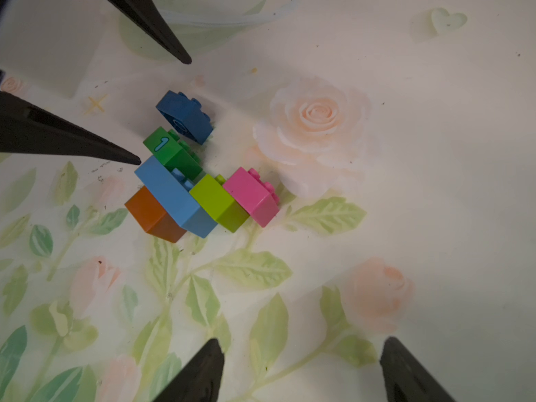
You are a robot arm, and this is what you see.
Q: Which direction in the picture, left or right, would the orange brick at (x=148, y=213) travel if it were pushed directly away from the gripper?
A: Left
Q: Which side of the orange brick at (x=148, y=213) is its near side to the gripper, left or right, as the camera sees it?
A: Right
